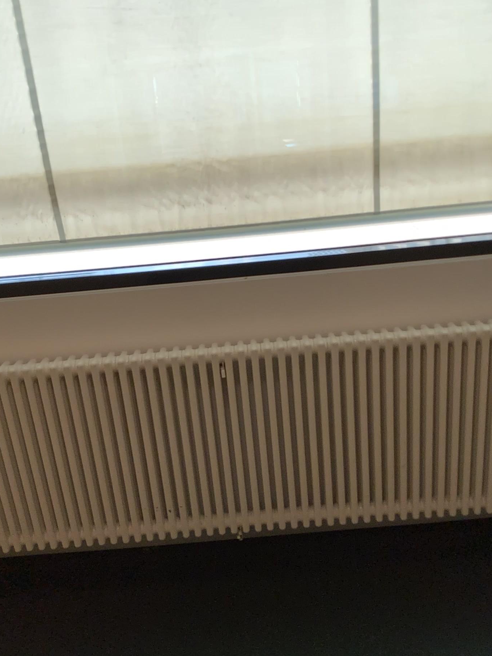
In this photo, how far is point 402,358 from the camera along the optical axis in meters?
1.95

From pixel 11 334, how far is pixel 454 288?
5.07 ft

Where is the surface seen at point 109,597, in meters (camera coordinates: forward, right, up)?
(2.06, -0.49, -0.96)

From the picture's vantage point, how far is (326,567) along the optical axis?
83.2 inches

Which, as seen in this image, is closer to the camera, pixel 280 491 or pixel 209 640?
pixel 209 640

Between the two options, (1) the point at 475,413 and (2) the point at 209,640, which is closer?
(2) the point at 209,640

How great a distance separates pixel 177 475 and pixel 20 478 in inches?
22.6

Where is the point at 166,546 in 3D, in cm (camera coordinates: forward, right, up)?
(227, -31, -86)

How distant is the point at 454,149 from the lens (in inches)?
173

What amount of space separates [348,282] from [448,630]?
3.77ft

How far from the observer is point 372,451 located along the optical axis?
2064 mm

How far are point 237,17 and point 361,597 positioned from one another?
2.01 m

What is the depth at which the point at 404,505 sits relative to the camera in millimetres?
2129

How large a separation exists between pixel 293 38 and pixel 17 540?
2.09 metres

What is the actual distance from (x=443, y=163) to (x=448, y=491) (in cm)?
308

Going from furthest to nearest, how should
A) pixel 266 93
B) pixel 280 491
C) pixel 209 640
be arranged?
pixel 280 491 > pixel 266 93 > pixel 209 640

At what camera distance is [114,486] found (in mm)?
2124

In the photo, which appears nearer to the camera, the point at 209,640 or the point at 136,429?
the point at 209,640

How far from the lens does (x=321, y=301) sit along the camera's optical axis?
1.98 metres

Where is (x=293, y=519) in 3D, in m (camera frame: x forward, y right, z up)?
(2.15, 0.18, -0.71)

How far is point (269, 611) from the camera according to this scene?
1.95 metres

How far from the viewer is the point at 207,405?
6.64 ft

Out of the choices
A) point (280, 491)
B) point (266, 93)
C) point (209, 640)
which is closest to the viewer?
point (209, 640)
